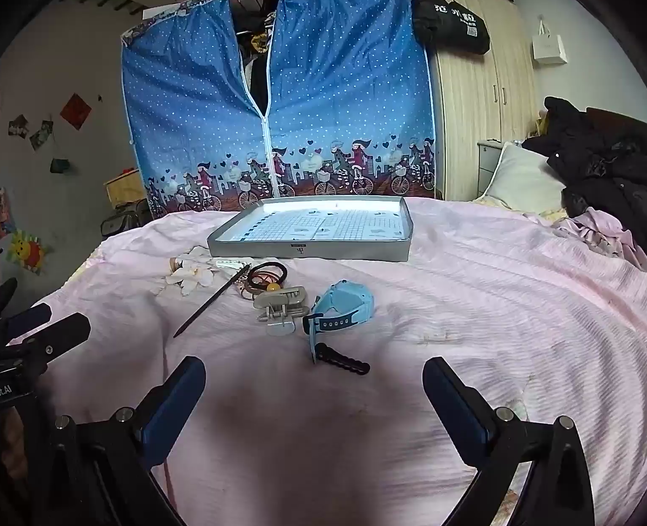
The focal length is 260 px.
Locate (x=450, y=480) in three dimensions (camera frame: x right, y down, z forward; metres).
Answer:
(0.085, 0.137, 0.107)

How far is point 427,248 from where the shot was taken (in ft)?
1.290

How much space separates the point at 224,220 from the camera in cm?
60.6

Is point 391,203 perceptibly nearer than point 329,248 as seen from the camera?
No

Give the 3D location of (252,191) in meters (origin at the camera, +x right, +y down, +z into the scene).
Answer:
(-0.330, -0.344, 1.165)

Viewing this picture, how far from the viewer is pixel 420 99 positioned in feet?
3.166

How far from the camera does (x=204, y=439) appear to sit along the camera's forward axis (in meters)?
0.143

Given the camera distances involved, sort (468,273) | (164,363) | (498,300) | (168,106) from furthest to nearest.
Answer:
(168,106), (468,273), (498,300), (164,363)

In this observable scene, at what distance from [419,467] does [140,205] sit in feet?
5.441

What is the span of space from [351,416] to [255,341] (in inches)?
4.94

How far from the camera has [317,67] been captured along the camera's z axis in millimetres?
919

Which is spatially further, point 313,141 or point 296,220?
point 313,141

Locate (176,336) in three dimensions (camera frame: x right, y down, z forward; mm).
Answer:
(-168, 82, 253)

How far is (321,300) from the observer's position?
28.7cm

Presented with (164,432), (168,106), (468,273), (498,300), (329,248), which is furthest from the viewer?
(168,106)

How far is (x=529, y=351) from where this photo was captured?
0.616 feet

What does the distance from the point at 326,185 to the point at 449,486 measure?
45.58 inches

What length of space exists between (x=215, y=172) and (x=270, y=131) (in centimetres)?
32.9

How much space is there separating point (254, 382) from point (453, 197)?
4.475ft

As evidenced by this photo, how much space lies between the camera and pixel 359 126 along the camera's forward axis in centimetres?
101.0

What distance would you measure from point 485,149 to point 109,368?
150.2 centimetres

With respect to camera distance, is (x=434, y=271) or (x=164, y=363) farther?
(x=434, y=271)

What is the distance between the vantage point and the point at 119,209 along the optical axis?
4.026 feet
